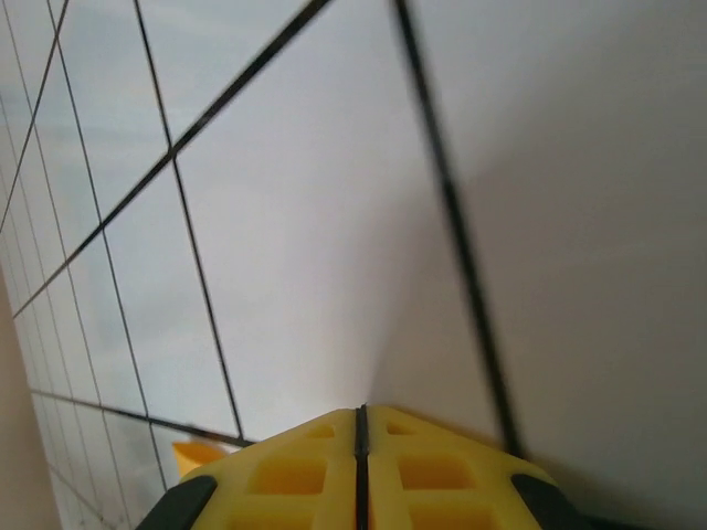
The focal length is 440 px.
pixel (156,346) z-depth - 19.0cm.
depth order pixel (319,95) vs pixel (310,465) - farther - Pixel (319,95).
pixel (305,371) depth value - 11.2cm.
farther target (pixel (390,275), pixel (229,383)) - Pixel (229,383).
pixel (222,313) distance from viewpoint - 13.9cm.
